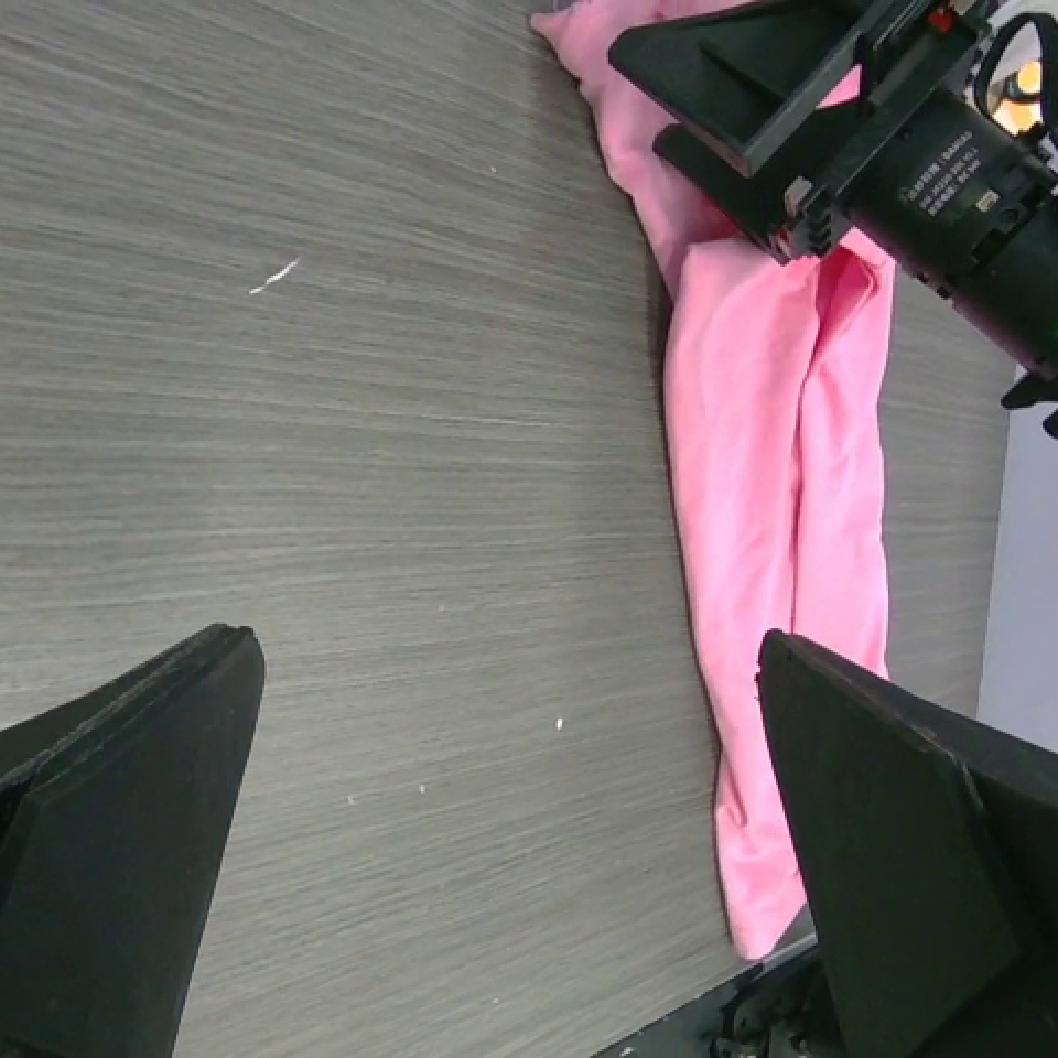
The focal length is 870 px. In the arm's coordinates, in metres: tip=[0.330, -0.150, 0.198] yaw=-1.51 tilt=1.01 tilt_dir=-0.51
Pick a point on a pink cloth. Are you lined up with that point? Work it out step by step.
Pink cloth: at (776, 351)
Where the gripper would land if it went straight down: (152, 552)
Gap right in the picture ≈ 0.330 m
Gap up in the picture ≈ 0.091 m
Picture right, in the arm's axes = (cos(yaw), sin(yaw)) = (cos(-1.51), sin(-1.51)) = (0.061, -0.998)
Picture up, in the arm's axes = (-sin(yaw), cos(yaw)) = (0.998, 0.061)
Move = gap right * picture right + gap up * picture up = 0.330 * (0.061, -0.998) + 0.091 * (0.998, 0.061) = (0.111, -0.324) m
New position = tip + move = (0.330, -0.150) + (0.111, -0.324) = (0.441, -0.474) m
Length of the move = sqrt(0.111^2 + (-0.324)^2) = 0.342 m
Lined up (within 0.02 m)? 0.342 >= 0.02, so no
